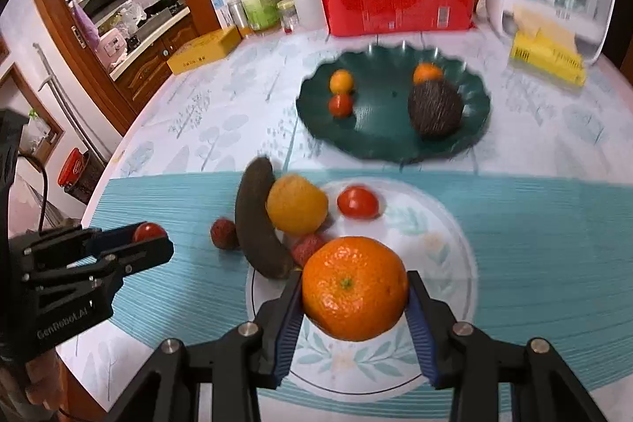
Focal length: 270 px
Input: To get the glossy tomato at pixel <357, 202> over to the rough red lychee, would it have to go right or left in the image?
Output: left
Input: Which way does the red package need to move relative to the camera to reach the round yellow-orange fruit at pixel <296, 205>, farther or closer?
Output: closer
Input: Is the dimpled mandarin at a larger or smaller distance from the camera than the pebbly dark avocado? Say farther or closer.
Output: closer
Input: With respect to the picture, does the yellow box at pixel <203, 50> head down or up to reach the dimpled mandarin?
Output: down
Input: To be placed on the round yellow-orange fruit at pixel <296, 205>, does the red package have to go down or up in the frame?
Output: down
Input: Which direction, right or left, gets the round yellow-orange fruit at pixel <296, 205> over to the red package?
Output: right
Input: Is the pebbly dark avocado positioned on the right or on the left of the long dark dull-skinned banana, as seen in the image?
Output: right
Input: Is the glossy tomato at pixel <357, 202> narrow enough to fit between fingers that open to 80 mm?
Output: yes
